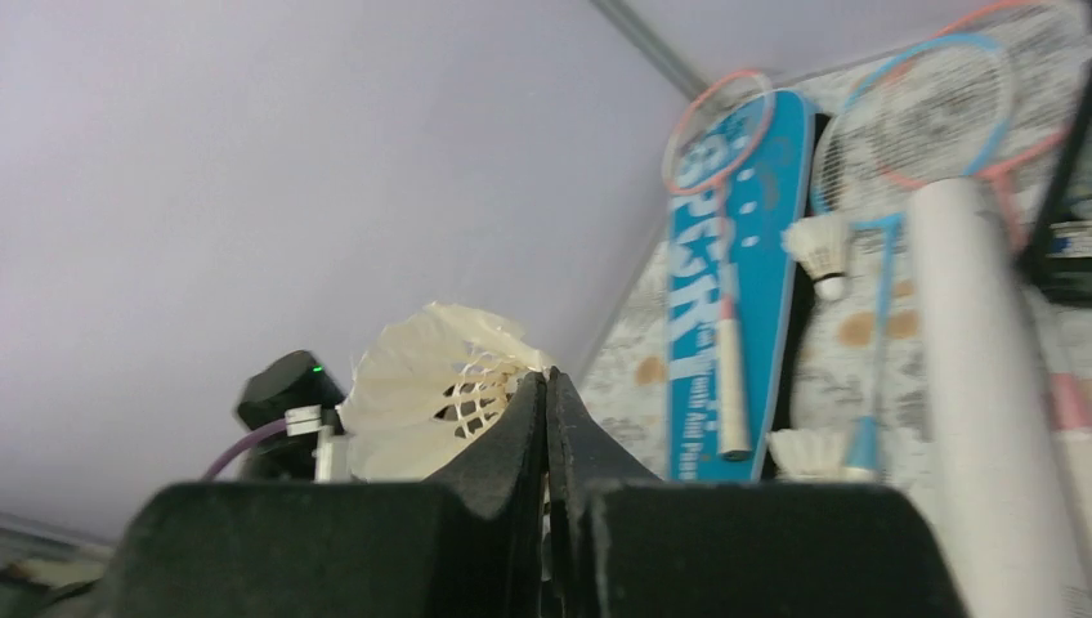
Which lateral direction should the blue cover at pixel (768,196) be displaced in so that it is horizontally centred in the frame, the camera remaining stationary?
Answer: Left.
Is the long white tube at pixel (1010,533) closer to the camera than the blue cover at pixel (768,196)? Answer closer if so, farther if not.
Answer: Closer.
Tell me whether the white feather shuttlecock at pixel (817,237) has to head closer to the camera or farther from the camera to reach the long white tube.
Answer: Closer.
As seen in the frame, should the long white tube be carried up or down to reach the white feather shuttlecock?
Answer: Up.
